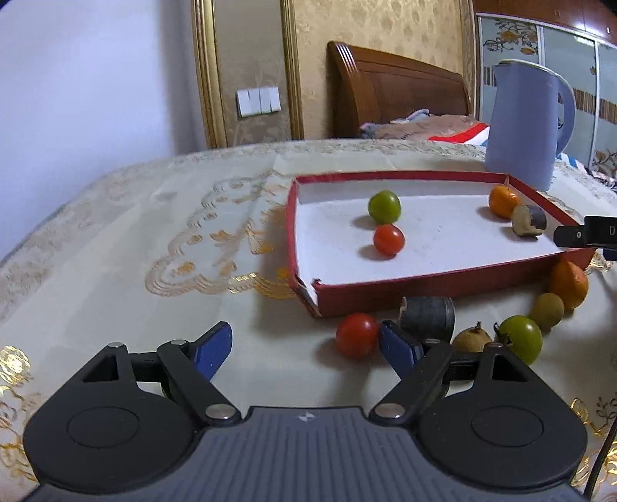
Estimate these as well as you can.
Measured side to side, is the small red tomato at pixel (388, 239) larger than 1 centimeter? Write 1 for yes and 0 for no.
1
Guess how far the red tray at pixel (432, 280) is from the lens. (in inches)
About 6.8 inches from the camera.
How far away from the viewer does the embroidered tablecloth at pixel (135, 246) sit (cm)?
The embroidered tablecloth at pixel (135, 246) sits about 28.6 centimeters away.
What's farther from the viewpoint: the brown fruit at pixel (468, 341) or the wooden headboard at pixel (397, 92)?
Probably the wooden headboard.
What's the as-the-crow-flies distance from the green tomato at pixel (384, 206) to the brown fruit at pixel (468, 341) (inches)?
6.6 inches
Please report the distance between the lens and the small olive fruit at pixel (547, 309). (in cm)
That's 15.2 centimeters.
